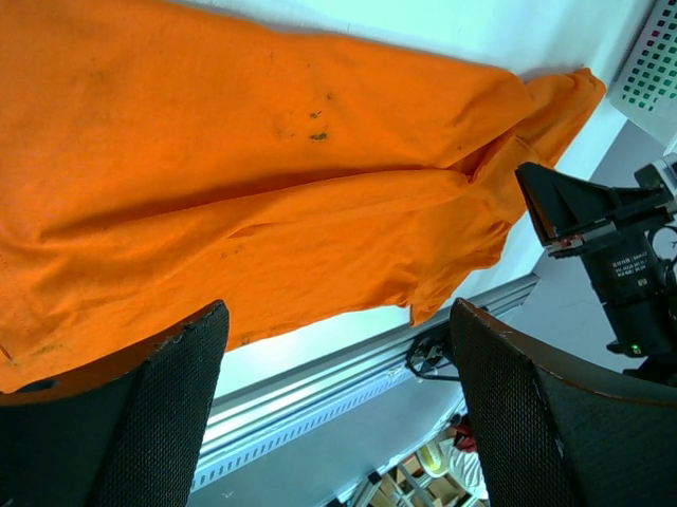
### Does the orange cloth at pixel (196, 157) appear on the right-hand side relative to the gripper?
No.

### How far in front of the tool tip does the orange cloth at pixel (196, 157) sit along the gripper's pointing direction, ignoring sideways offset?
Still 10.9 centimeters.

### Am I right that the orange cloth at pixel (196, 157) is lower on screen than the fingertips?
No.

